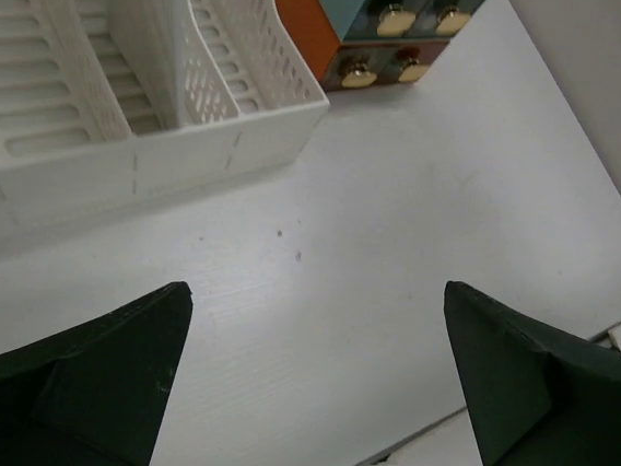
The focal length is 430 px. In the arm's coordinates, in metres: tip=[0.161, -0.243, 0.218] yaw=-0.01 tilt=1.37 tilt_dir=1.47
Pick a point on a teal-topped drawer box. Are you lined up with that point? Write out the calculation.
Teal-topped drawer box: at (367, 8)
Where the gripper would land, going straight down: (211, 379)
Offset right in the picture ≈ 0.079 m
Offset up in the picture ≈ 0.306 m
Picture right, in the arm's axes = (cos(yaw), sin(yaw)) = (cos(-0.01), sin(-0.01)) = (1.000, -0.010)
Picture up, in the arm's axes = (-sin(yaw), cos(yaw)) = (0.010, 1.000)
Move = offset right × picture right + offset up × picture up = 0.079 × (1.000, -0.010) + 0.306 × (0.010, 1.000) = (0.082, 0.305) m
Target = tip + move = (0.161, -0.243) + (0.082, 0.305) = (0.243, 0.062) m
Distance to move = √(0.082² + 0.305²) = 0.316 m
Lined up (within 0.02 m)? 0.316 ≥ 0.02, so no
